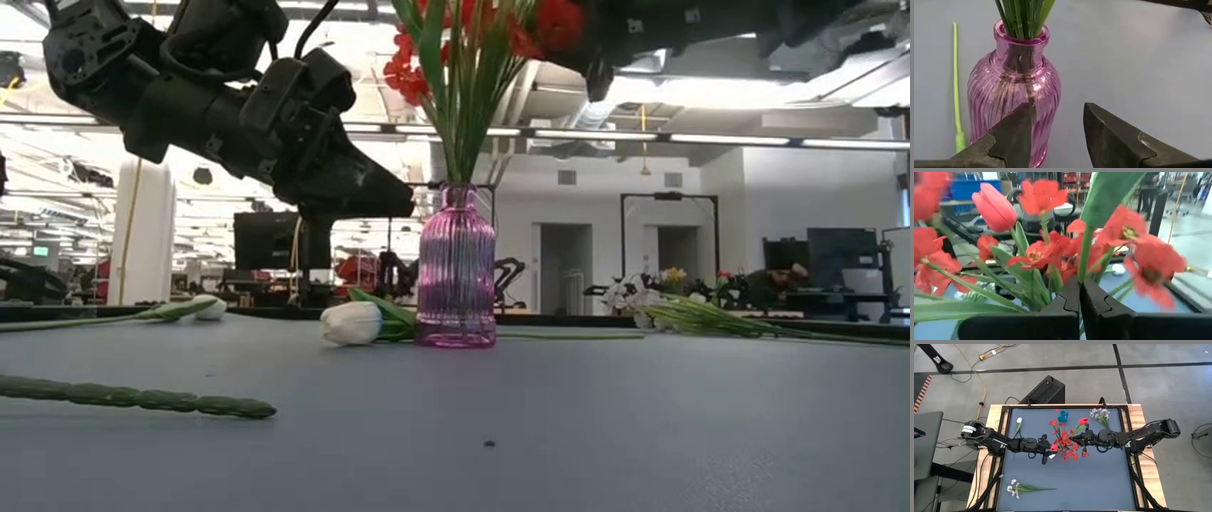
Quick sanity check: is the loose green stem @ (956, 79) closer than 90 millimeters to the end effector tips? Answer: no
